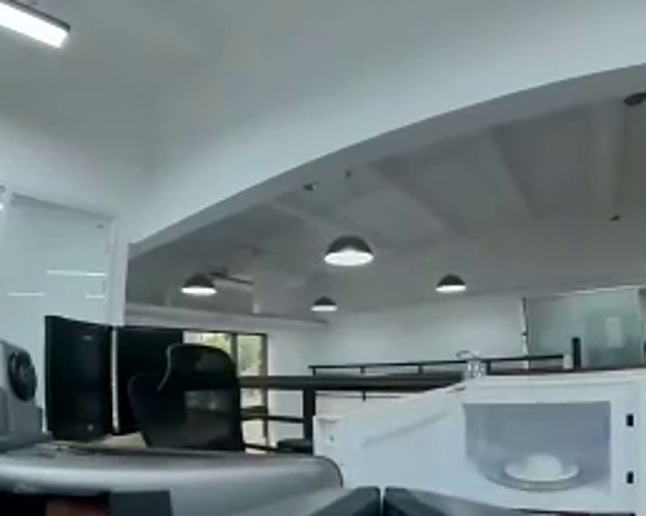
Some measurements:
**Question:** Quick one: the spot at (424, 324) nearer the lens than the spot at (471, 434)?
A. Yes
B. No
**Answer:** B. No

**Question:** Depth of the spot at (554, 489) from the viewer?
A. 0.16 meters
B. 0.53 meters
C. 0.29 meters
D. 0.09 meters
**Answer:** B. 0.53 meters

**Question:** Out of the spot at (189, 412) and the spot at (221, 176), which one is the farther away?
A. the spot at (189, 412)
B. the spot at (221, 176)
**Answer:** B. the spot at (221, 176)

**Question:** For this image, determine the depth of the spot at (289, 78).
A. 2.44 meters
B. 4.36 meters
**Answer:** A. 2.44 meters

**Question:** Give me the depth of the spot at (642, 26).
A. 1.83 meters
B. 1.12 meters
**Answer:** B. 1.12 meters

